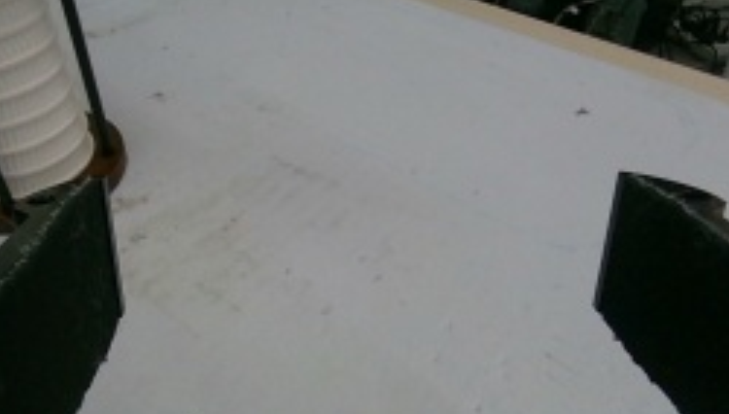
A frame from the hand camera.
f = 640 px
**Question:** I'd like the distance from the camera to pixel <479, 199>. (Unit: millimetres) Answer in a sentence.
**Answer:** Seen from the camera, pixel <479, 199> lies at a depth of 357mm.

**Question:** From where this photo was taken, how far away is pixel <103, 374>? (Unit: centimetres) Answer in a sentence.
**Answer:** In camera coordinates, pixel <103, 374> has a depth of 25.6cm.

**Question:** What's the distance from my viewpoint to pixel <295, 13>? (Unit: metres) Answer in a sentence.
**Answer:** Pixel <295, 13> has a depth from the camera of 0.540m.

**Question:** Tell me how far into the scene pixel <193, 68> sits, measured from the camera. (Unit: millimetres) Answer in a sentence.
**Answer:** The distance from the camera to pixel <193, 68> is 463mm.

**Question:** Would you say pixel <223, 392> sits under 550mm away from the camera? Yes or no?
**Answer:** Yes

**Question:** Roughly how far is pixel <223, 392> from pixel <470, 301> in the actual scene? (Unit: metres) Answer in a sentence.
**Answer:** The actual distance between pixel <223, 392> and pixel <470, 301> is close to 0.121m.

